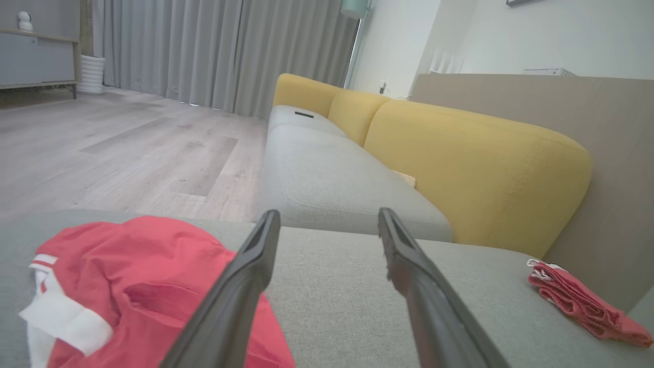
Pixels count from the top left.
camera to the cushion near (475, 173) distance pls The camera is 791 mm from the cushion near (475, 173).
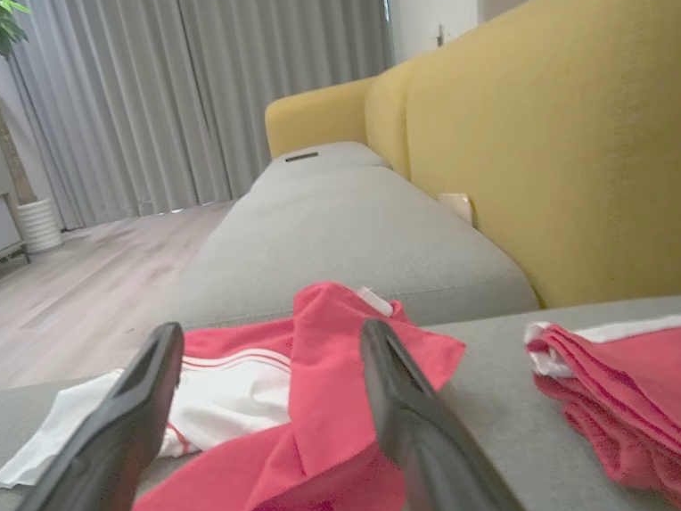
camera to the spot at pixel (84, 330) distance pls The camera is 1456 mm from the spot at pixel (84, 330).
